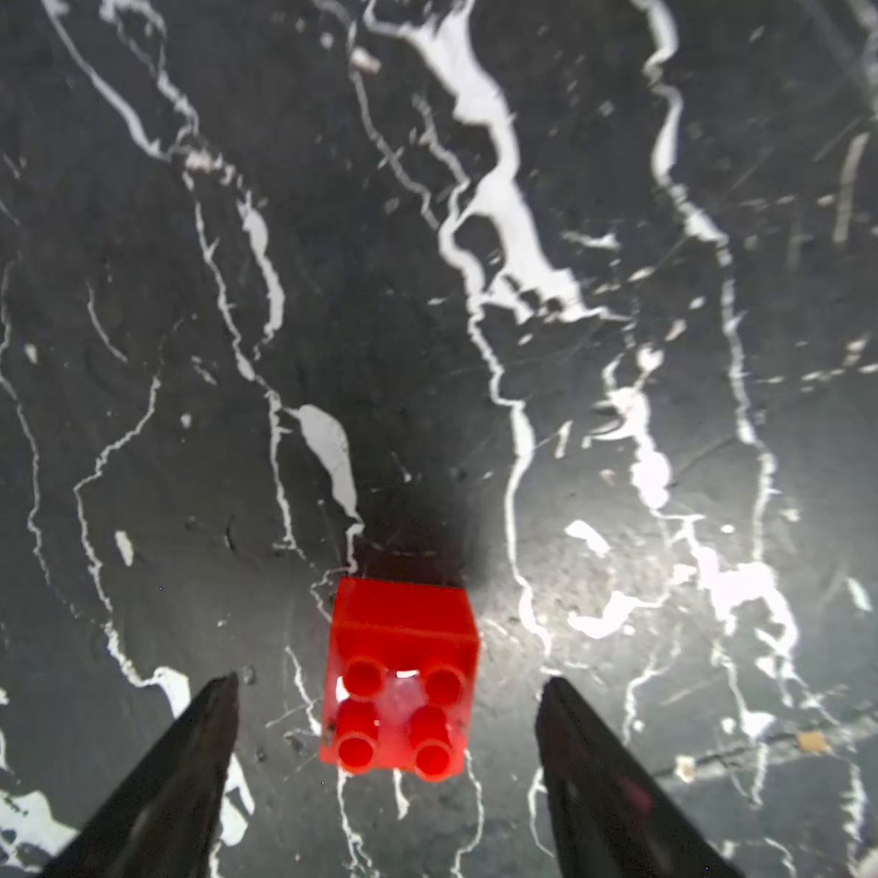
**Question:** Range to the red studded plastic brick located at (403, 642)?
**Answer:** 10 centimeters

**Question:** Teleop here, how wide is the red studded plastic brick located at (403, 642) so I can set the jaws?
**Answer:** 3 centimeters

